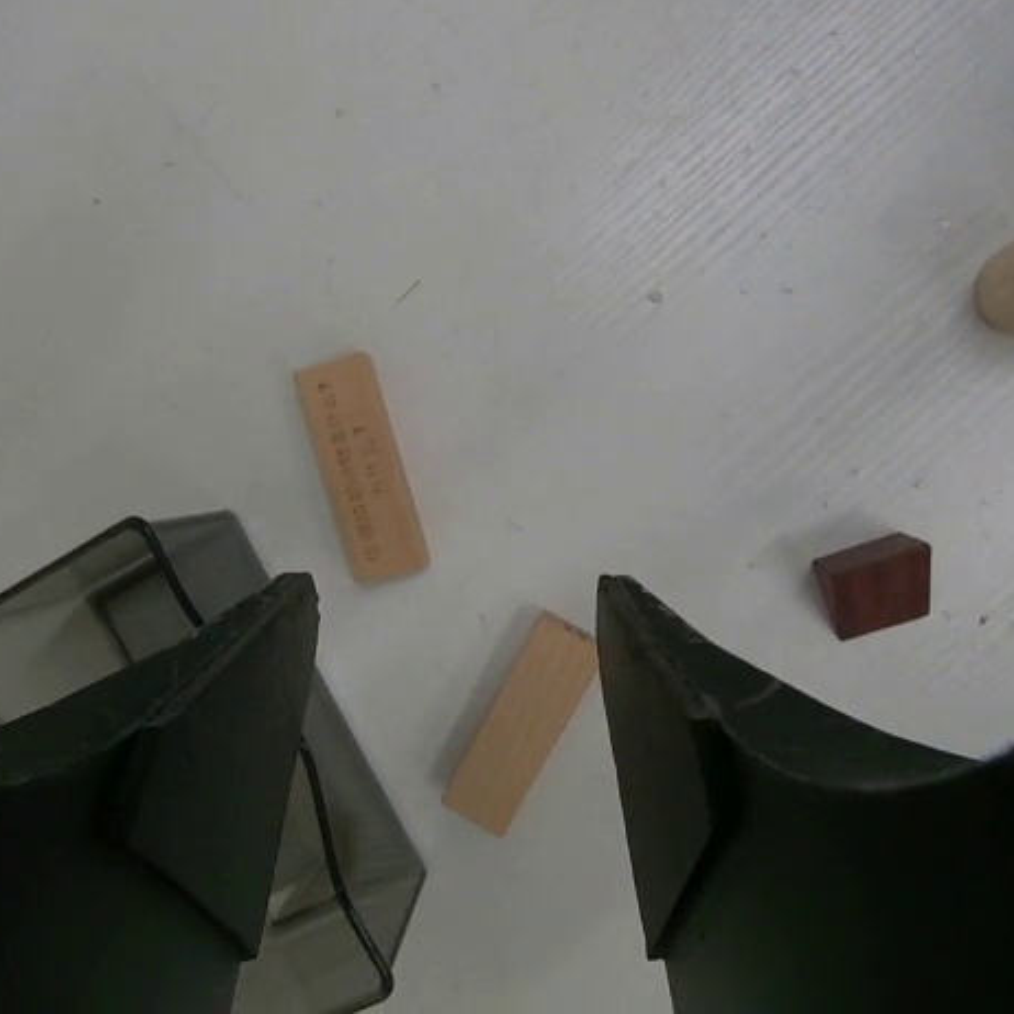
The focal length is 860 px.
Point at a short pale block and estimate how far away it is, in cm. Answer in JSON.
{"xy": [521, 720], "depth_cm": 28.7}
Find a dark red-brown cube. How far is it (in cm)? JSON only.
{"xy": [872, 587], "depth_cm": 25.9}
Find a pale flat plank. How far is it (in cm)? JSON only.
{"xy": [361, 462], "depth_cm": 28.6}
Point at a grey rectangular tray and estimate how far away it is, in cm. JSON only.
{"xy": [62, 622], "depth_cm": 30.3}
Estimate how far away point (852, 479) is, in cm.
27.5
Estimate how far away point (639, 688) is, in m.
0.105
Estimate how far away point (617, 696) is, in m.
0.123
